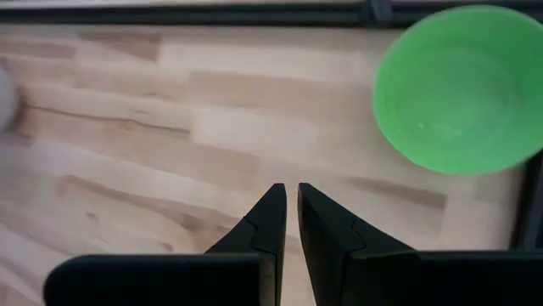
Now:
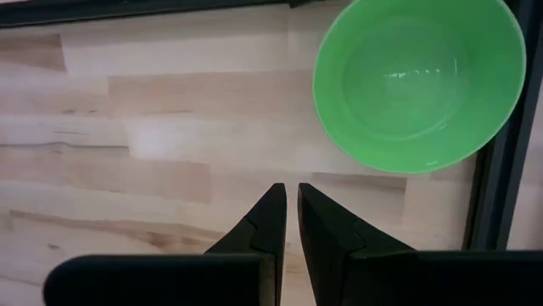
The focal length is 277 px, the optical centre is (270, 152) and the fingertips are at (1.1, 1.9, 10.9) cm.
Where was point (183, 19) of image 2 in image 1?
[266, 32]
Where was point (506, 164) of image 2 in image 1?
out of view
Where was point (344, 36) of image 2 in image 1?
[403, 56]
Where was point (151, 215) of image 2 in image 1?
[191, 197]
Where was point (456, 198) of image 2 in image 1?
[499, 222]
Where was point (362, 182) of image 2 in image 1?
[401, 192]
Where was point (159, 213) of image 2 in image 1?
[199, 197]
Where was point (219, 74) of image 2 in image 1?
[286, 79]
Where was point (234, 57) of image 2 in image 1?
[302, 67]
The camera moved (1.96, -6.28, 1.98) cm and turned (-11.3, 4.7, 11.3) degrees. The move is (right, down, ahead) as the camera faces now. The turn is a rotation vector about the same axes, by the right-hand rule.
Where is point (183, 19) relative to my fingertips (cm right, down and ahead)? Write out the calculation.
Match in image 1: (266, 32)
Lens distortion: small
Without the rotation = (266, 32) rotated by (11.3, -4.7, -11.3) degrees = (209, -35)
Shift in y = -35 - 19 = -54 px
Pixels from centre = -35 - 152 = -187 px
Depth = (focal length * move down - pixels from centre * move ahead) / shift = (277 * (-6.28) - (-187) * 1.98) / (-54) = (-1739.56 - (-370.26)) / (-54) = -1369.3 / (-54) = 25.4 cm
Right of the camera ~ -8.1 cm
Down from the camera ~ -12.3 cm
From the fingertips = (right, down, depth) - fingertips = (-8.1, -12.3, 25.4) - (1.1, 1.9, 10.9) = (-9.2, -14.2, 14.5) cm
If I closed now, would that point be between the fingertips? no
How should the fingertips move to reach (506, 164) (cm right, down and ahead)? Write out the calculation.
Match in image 1: out of view, so can't triangulate
Estimated depth ~ 20.3 cm
Right of the camera ~ 17.5 cm
Down from the camera ~ 0.9 cm
From the fingertips = (right, down, depth) - fingertips = (17.5, 0.9, 20.3) - (1.1, 1.9, 10.9) = (16.4, -1.0, 9.4) cm
If I closed now, would that point be between the fingertips? no
